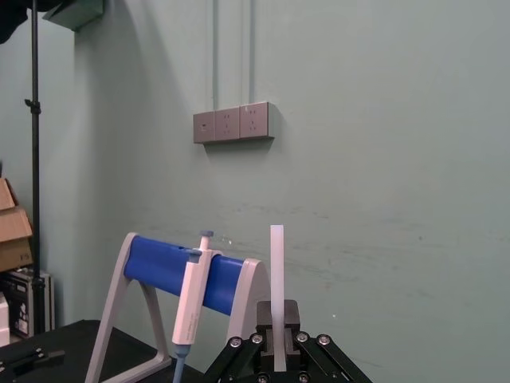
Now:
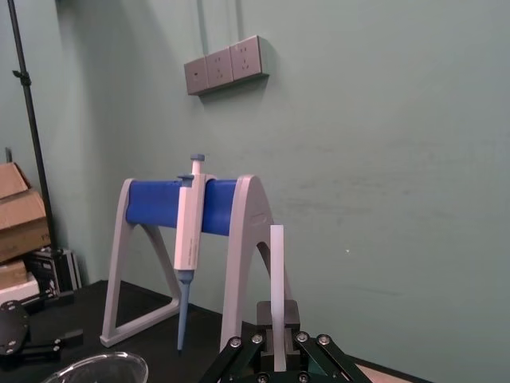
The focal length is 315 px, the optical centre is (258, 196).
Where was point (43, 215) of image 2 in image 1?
[26, 234]
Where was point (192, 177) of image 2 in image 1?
[200, 253]
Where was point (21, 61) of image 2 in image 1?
[35, 91]
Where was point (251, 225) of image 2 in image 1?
[252, 308]
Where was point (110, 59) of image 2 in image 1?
[120, 95]
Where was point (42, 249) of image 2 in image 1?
[19, 269]
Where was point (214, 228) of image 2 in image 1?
[216, 304]
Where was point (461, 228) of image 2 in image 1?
[445, 310]
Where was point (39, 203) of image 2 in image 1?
[24, 222]
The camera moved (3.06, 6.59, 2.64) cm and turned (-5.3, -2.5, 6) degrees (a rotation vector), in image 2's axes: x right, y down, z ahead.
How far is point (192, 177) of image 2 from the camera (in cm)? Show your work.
Match in image 1: (200, 253)
Lens distortion: small
Corrected for the turn = (200, 253) rotated by (5.3, 2.5, -6) degrees = (219, 228)
Disparity in y = 228 - 177 = 51 px
Pixels from centre = 228 - 196 = 32 px
Depth = (focal length * move down - pixels from centre * move ahead) / disparity = (315 * 6.59 - 32 * 2.64) / 51 = (2075.85 - 84.48) / 51 = 1991.37 / 51 = 39.0 cm
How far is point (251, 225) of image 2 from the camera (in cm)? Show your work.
Match in image 1: (252, 308)
Lens distortion: small
Corrected for the turn = (252, 308) rotated by (5.3, 2.5, -6) degrees = (276, 276)
Disparity in y = 276 - 225 = 51 px
Pixels from centre = 276 - 196 = 80 px
Depth = (focal length * move down - pixels from centre * move ahead) / disparity = (315 * 6.59 - 80 * 2.64) / 51 = (2075.85 - 211.2) / 51 = 1864.65 / 51 = 36.6 cm
